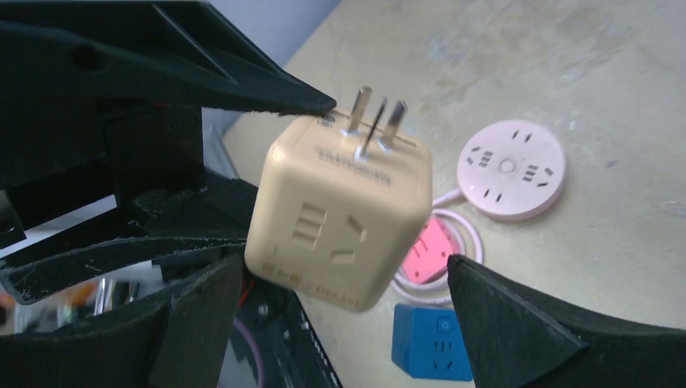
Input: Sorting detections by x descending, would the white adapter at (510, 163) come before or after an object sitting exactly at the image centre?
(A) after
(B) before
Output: B
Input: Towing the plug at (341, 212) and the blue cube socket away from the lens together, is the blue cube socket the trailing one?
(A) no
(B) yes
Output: A
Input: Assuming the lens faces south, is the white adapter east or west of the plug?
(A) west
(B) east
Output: A
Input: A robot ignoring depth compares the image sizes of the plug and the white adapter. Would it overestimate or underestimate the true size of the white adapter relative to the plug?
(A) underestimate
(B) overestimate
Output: A
